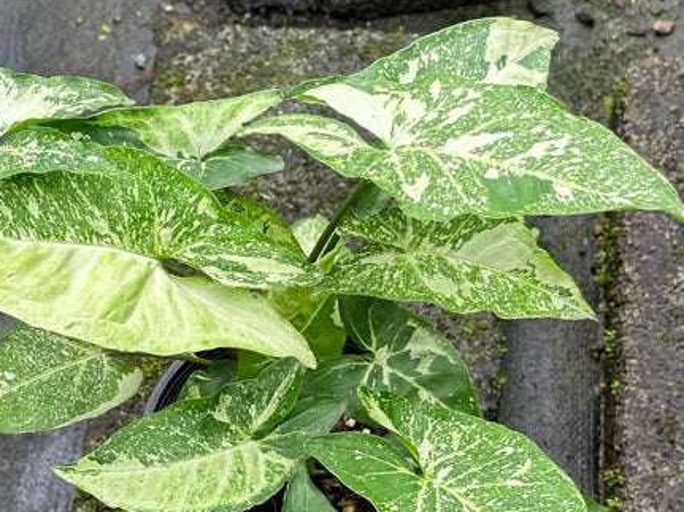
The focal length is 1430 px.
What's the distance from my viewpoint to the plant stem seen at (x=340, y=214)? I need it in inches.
22.0 in.

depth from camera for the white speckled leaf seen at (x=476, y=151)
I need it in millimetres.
484 mm.

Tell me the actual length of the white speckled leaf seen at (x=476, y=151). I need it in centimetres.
14.3 cm.

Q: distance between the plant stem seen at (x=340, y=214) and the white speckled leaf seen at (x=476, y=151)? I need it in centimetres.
8.6 cm.

